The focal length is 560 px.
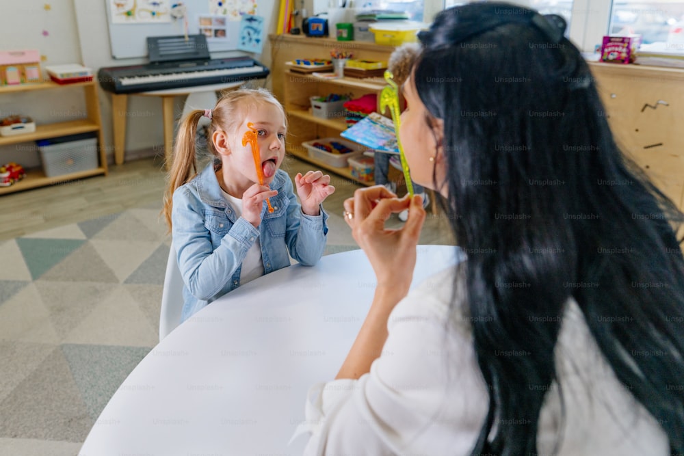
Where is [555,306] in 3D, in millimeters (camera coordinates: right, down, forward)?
(227, 84, 593)

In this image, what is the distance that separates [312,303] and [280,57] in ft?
12.5

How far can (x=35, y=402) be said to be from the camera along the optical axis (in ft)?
5.94

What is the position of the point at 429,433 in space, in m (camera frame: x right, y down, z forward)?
(0.09, 0.21, 0.58)

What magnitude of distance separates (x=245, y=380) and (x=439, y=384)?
42 centimetres

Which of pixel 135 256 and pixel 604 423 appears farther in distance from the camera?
pixel 135 256

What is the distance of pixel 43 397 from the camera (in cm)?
183

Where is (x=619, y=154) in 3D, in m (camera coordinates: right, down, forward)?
(0.34, -0.09, 0.68)

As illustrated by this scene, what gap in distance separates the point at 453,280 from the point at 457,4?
0.35 m

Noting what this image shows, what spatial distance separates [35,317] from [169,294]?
1262 mm

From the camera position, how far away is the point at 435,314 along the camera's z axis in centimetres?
57

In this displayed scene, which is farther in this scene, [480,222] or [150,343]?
[150,343]

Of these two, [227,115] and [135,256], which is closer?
[227,115]

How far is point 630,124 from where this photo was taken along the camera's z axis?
2.39 metres

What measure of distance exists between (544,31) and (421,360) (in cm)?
38

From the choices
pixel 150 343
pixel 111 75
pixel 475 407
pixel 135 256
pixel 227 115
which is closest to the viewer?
pixel 475 407

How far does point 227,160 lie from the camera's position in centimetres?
140

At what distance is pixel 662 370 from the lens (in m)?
0.65

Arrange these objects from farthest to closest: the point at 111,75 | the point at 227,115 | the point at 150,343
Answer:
the point at 111,75, the point at 150,343, the point at 227,115

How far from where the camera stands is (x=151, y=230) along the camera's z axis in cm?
308

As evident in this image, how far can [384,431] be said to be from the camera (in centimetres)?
58

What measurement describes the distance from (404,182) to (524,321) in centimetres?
311

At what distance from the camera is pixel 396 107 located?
1134mm
